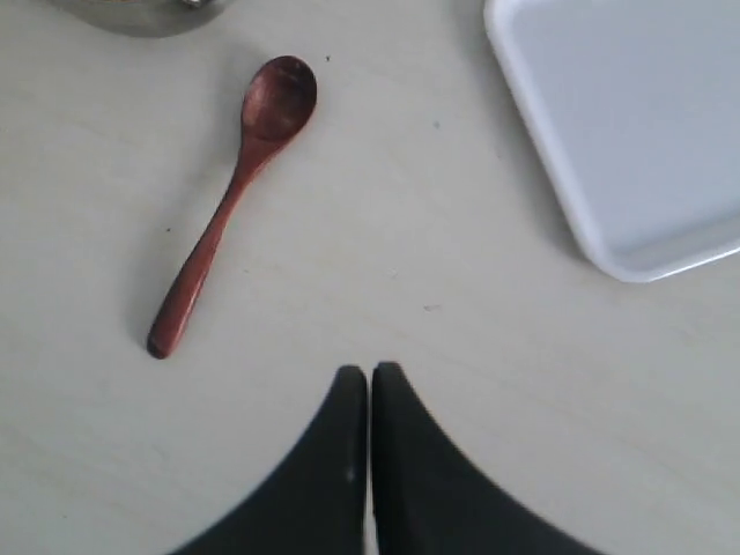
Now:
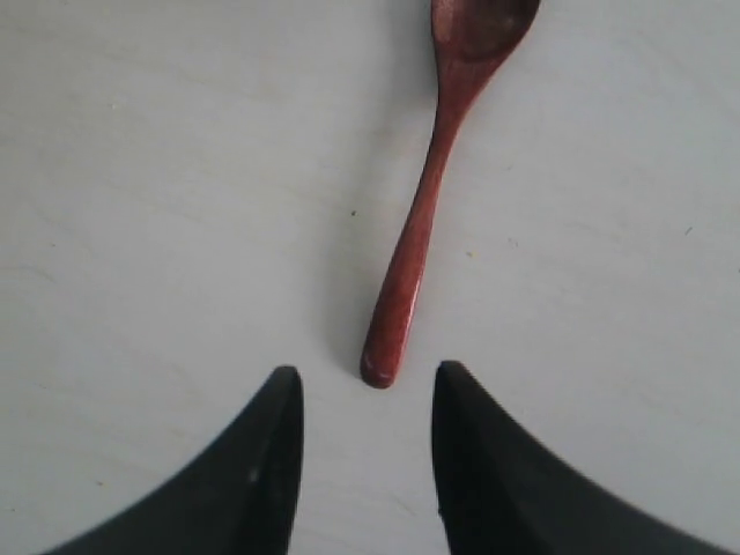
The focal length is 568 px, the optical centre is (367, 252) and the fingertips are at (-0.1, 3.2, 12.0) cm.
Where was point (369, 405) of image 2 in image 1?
[148, 370]
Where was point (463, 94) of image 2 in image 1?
[256, 160]
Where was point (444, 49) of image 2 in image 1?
[247, 129]
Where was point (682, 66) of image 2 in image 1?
[409, 167]
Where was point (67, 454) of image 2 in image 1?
out of view
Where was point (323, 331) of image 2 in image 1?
[125, 310]
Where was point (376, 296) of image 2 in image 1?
[168, 289]
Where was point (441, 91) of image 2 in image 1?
[240, 156]
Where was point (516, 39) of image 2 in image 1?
[295, 132]
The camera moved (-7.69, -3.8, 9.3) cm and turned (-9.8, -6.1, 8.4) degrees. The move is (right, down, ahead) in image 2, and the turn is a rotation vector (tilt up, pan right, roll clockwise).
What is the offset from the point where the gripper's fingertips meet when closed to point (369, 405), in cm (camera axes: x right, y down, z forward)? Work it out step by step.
Match in image 1: (148, 370)
Lens distortion: small
Without the rotation = (148, 370) rotated by (9.8, 6.1, -8.4) degrees = (231, 294)
Parallax in x = 231 - 369 = -138 px
Pixels from centre = 231 - 367 = -136 px
Depth = (focal length · move right - pixels from centre · move ahead) / parallax = (568 · (-7.69) - (-136) · 9.3) / (-138) = (-4367.92 - (-1264.8)) / (-138) = -3103.12 / (-138) = 22.5 cm
Right of the camera = (x - centre x) · depth / focal length = (369 - 367) · 22.5 / 568 = 0.1 cm
Down from the camera = (y - centre y) · depth / focal length = (405 - 252) · 22.5 / 568 = 6.1 cm
From the fingertips = (right, down, depth) - fingertips = (0.1, 6.1, 22.5) - (-0.1, 3.2, 12.0) = (0.2, 2.9, 10.5) cm
Between the fingers? no
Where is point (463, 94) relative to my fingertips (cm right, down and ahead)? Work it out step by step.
Match in image 1: (256, 160)
Lens distortion: small
Without the rotation = (256, 160) rotated by (9.8, 6.1, -8.4) degrees = (295, 73)
Parallax in x = 295 - 463 = -168 px
Pixels from centre = 295 - 367 = -72 px
Depth = (focal length · move right - pixels from centre · move ahead) / parallax = (568 · (-7.69) - (-72) · 9.3) / (-168) = (-4367.92 - (-669.6)) / (-168) = -3698.32 / (-168) = 22.0 cm
Right of the camera = (x - centre x) · depth / focal length = (463 - 367) · 22.0 / 568 = 3.7 cm
Down from the camera = (y - centre y) · depth / focal length = (94 - 252) · 22.0 / 568 = -6.1 cm
From the fingertips = (right, down, depth) - fingertips = (3.7, -6.1, 22.0) - (-0.1, 3.2, 12.0) = (3.8, -9.3, 10.0) cm
Between the fingers? no
